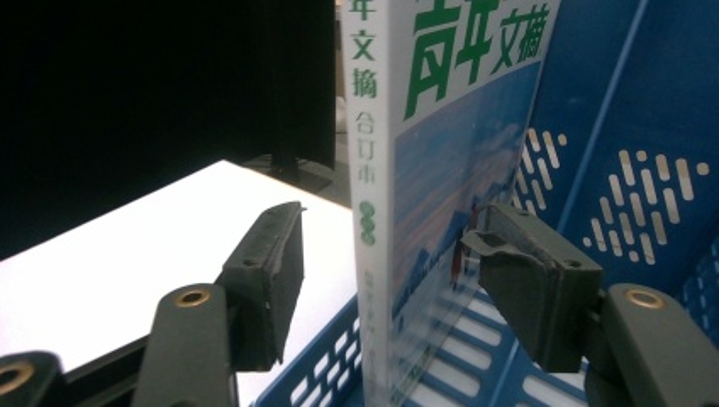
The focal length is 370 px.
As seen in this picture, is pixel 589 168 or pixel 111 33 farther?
pixel 111 33

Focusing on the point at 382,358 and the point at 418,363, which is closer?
the point at 382,358

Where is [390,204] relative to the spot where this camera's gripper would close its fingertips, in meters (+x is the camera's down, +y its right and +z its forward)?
(-0.007, 0.003, 0.031)

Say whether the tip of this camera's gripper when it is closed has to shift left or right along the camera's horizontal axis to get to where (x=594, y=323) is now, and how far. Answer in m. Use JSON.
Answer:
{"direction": "right", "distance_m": 0.035}

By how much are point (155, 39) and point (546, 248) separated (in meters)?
1.315

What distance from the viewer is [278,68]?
1.357 meters

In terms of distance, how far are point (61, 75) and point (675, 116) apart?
1.233m

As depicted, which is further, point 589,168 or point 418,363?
point 589,168

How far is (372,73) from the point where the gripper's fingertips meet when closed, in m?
0.049

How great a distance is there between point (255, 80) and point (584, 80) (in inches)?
52.96

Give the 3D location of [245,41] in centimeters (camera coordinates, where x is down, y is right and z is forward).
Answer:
(-59.8, -41.8, 134.9)

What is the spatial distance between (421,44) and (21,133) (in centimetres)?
117.5

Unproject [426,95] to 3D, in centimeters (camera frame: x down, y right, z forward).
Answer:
(-4.2, 2.6, 14.3)

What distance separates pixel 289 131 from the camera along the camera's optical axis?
1.501 m

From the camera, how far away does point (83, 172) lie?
3.467ft

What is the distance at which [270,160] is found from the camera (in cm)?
169.9

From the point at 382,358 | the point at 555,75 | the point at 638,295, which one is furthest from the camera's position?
the point at 555,75

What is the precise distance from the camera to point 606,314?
0.213ft

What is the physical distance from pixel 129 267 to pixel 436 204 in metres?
0.316

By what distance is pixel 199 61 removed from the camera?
1.233m

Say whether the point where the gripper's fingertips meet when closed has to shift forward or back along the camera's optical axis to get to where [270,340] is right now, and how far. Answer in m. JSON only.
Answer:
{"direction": "back", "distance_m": 0.038}

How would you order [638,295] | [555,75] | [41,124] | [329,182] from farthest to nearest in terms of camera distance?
[329,182], [41,124], [555,75], [638,295]

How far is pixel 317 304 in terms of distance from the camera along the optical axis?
317 mm

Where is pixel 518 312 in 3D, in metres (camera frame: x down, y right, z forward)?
(0.025, 0.037, 0.085)

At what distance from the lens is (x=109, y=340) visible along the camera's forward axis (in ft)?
0.938

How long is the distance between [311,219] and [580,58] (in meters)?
0.292

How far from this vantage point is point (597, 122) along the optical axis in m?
0.217
